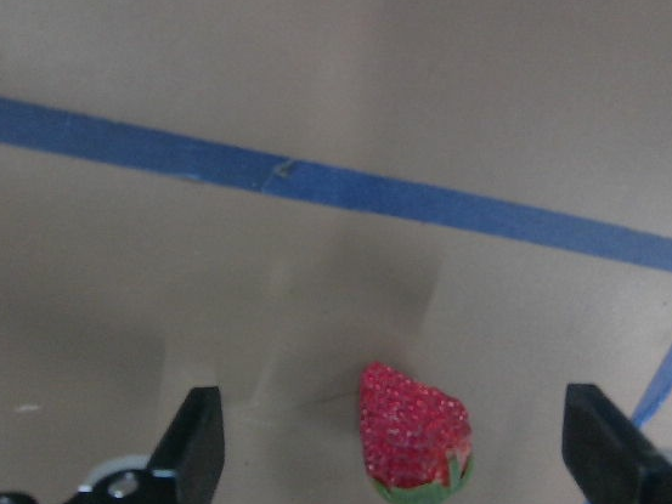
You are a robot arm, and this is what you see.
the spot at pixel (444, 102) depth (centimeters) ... 13
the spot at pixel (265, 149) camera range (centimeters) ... 13
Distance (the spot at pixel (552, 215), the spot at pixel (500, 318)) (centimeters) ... 3
